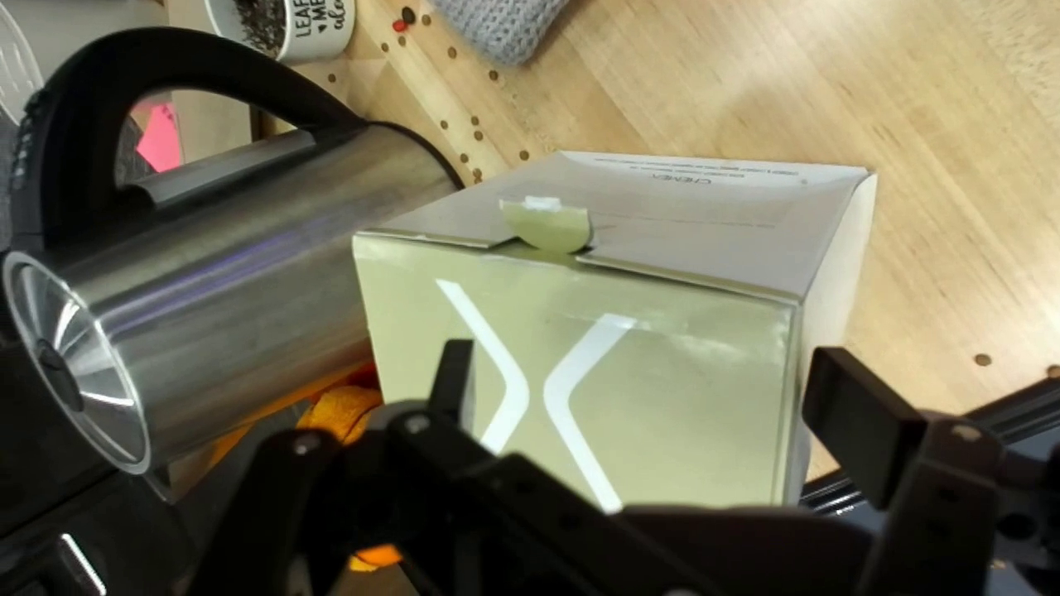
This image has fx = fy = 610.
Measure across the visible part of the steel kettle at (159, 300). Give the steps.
Real size ~ 22.6 cm
Opposite edges: (86, 438), (284, 67)
Size in pixels = sqrt((284 - 86)**2 + (438 - 67)**2) = 421 px
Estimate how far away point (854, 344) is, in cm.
30.1
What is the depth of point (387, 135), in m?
0.397
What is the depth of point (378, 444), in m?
0.112
